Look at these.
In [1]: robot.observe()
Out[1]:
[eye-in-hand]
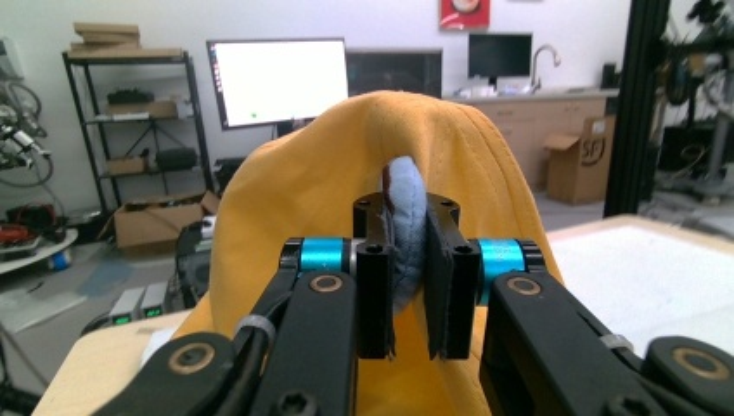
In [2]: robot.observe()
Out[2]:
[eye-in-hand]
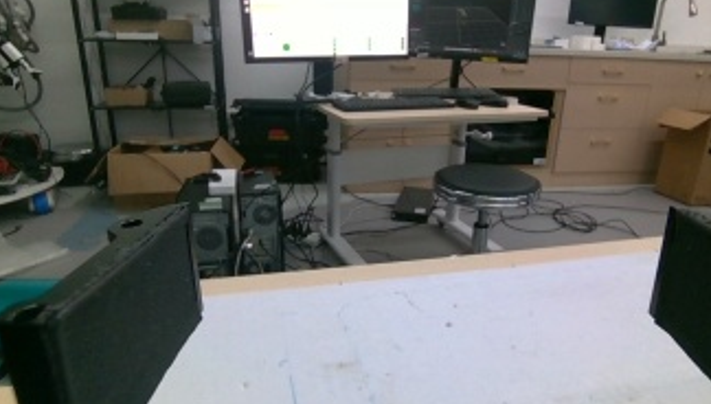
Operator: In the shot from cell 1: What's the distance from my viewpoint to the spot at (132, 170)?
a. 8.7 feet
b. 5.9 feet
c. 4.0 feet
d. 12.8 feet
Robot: a
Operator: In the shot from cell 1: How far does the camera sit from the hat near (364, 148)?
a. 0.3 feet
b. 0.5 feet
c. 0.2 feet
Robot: b
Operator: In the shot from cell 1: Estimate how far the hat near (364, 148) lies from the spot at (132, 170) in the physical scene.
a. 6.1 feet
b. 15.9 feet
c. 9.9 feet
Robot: c
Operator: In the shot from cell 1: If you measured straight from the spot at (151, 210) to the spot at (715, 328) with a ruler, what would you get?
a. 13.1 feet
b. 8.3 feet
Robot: b
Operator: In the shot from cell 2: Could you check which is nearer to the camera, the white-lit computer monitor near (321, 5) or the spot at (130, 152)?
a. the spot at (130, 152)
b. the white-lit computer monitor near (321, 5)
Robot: b
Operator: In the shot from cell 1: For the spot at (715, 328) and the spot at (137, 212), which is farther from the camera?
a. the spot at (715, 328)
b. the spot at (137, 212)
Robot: b
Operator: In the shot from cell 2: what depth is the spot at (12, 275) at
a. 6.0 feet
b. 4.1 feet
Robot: a
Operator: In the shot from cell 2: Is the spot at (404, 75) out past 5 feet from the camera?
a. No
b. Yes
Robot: b
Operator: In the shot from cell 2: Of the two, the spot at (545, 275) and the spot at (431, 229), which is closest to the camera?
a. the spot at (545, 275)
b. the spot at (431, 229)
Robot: a
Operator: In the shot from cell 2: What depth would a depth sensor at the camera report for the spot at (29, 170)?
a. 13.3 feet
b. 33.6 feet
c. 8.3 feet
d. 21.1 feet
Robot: c
